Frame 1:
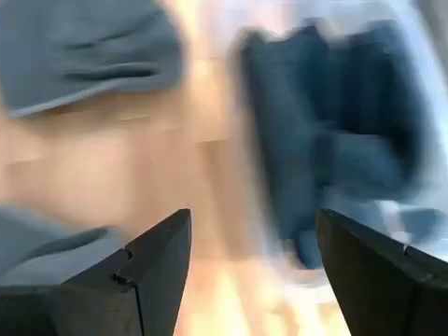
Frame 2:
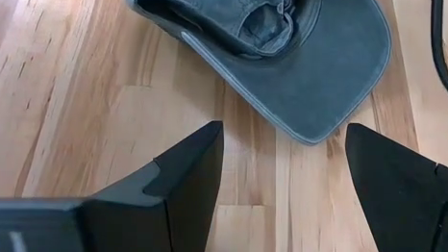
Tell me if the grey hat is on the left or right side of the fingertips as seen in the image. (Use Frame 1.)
left
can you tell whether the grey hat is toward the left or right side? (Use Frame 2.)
right
